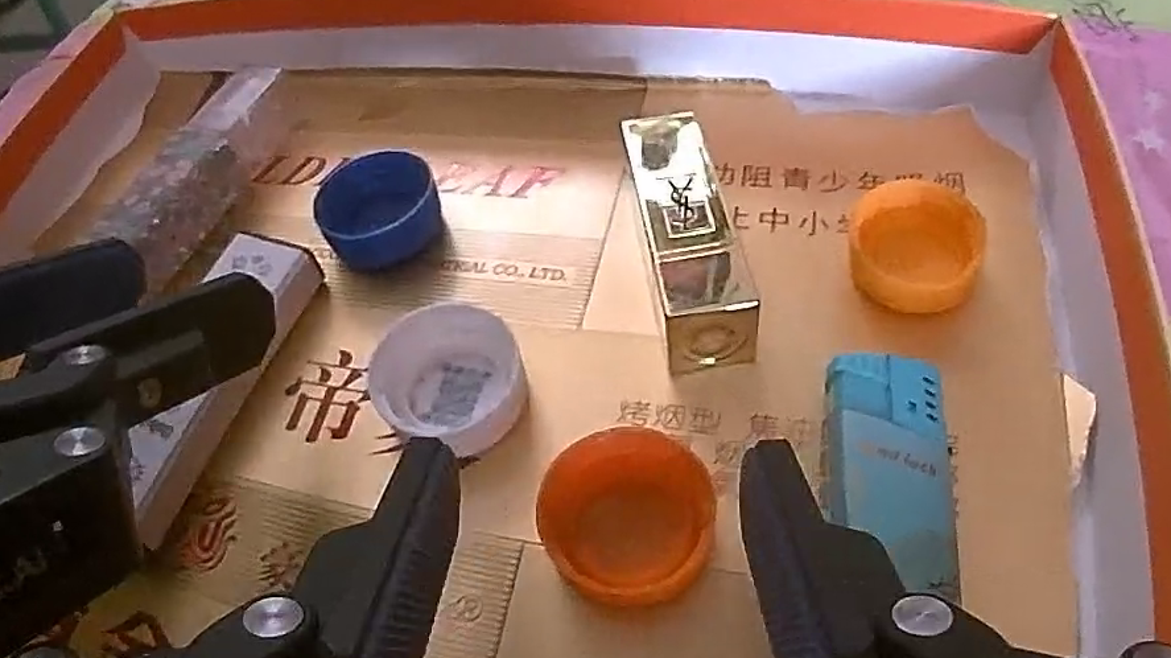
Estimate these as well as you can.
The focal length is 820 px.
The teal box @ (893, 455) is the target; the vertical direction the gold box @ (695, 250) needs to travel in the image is down.
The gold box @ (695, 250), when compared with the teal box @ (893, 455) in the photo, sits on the left.
